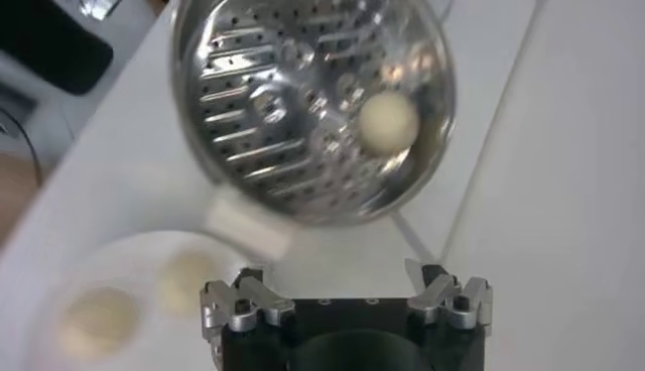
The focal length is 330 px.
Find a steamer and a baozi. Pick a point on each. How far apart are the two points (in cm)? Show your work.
Steamer: pixel (232, 59), depth: about 36.1 cm
Baozi: pixel (389, 120), depth: about 38.2 cm
Offset in the image plane: about 18.6 cm
Depth offset = 38.2 - 36.1 = 2.1 cm
Straight-line distance = sqrt(offset in the image plane^2 + depth offset^2) = sqrt(18.6^2 + 2.1^2) = 18.7 cm
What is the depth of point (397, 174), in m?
0.389
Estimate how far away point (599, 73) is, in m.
0.754
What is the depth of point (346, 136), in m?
0.397
